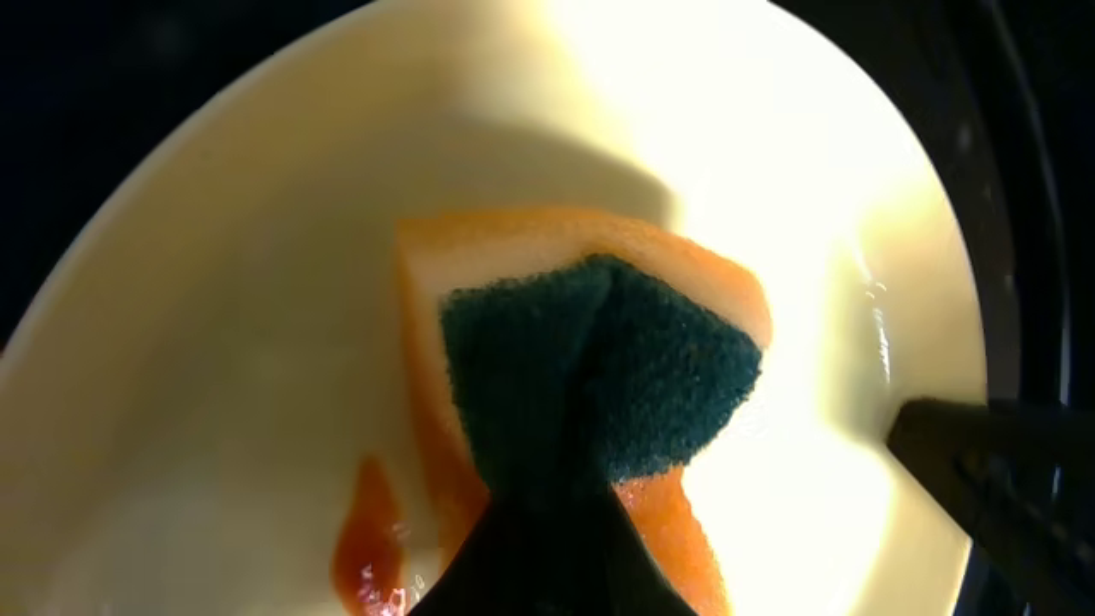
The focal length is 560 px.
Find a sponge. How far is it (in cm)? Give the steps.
Pixel: (579, 343)
Opposite edges: (578, 262), (632, 476)
Size in pixels = sqrt((632 - 578)^2 + (476 - 262)^2) = 221 px
True size ≈ 4.3 cm
Distance from the camera = focal length * true size / size in pixels = 560 * 4.3 / 221 = 10.9 cm
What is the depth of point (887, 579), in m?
0.148
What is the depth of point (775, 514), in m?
0.137
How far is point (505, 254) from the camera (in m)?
0.099
